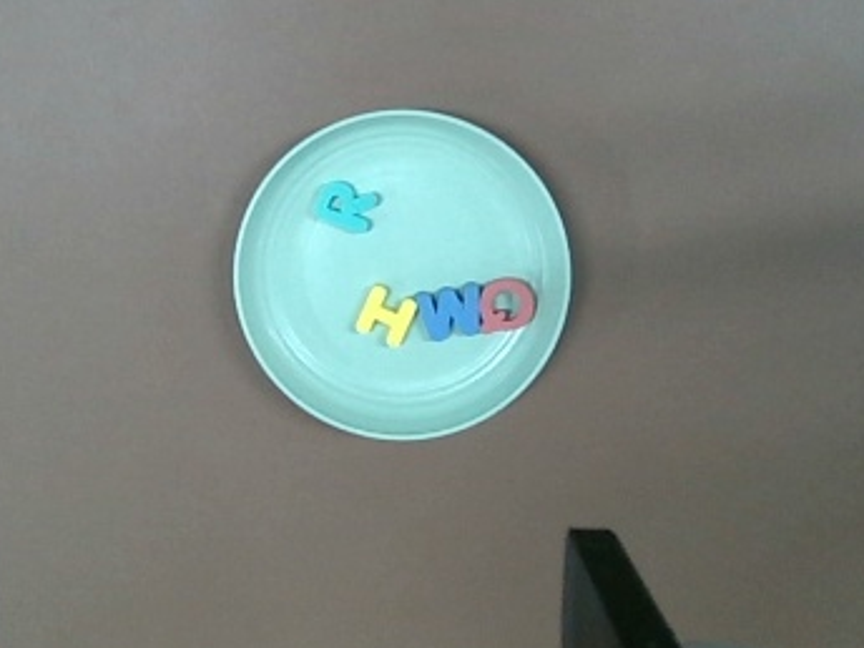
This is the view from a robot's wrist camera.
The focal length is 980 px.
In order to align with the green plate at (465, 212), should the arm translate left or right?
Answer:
Should be right.
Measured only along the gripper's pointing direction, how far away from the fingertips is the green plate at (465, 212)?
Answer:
The green plate at (465, 212) is 0.432 meters ahead.
